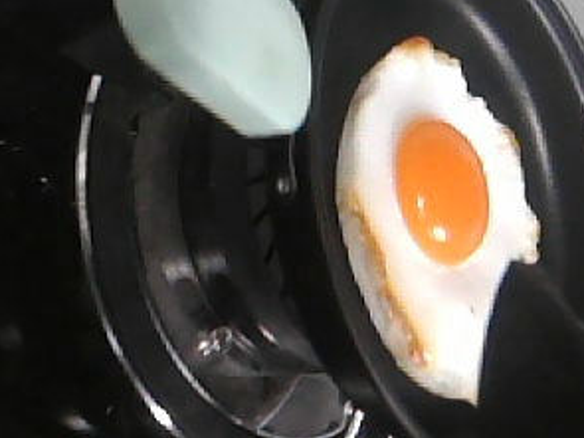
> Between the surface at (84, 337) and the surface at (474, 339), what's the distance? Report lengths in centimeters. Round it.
11 centimetres
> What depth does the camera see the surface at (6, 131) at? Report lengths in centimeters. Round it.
26 centimetres
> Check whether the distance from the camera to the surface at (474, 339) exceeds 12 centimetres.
yes
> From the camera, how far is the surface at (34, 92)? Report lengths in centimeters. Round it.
27 centimetres
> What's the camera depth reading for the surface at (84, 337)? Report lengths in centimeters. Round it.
27 centimetres
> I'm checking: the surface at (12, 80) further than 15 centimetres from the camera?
yes
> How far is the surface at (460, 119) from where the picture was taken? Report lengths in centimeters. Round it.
30 centimetres
